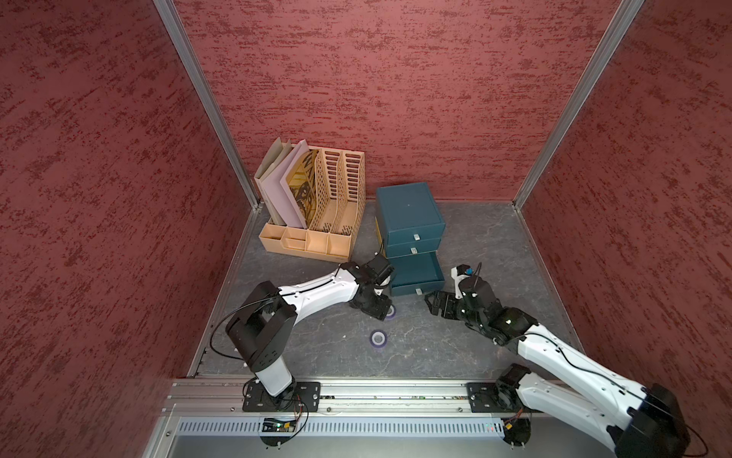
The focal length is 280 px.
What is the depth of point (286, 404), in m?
0.679
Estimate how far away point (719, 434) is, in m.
0.542
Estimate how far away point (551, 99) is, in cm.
91.8
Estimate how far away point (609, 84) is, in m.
0.797
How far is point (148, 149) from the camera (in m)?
0.684
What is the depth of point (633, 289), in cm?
72.3
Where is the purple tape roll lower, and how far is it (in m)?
(378, 338), 0.857 m
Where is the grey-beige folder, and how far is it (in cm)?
(279, 149), 96.8 cm
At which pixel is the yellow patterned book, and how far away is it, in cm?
(302, 181), 98.7 cm
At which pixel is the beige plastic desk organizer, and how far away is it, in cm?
(342, 181), 112.0 cm
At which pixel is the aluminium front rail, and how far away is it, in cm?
(348, 408), 74.8 cm
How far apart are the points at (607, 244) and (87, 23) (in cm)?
133.5
